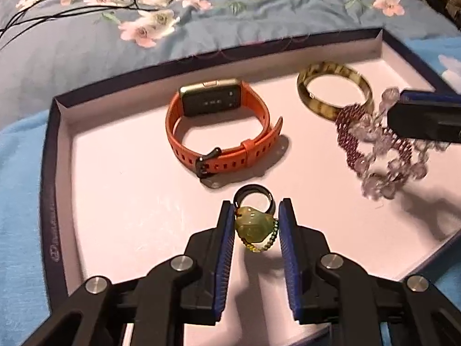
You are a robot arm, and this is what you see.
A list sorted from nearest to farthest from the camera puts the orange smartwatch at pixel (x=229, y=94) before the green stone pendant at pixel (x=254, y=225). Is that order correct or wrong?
wrong
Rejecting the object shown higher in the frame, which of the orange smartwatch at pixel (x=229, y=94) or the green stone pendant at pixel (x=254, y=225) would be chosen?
the green stone pendant
